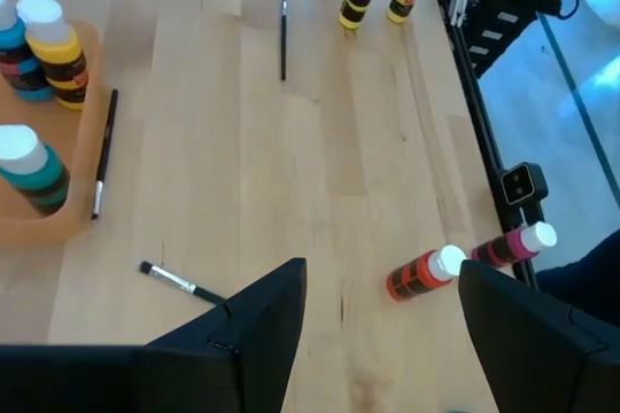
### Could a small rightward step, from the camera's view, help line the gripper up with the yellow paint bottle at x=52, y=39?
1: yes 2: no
2

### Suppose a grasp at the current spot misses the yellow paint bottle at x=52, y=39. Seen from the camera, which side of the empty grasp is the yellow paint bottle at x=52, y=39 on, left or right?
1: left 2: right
1

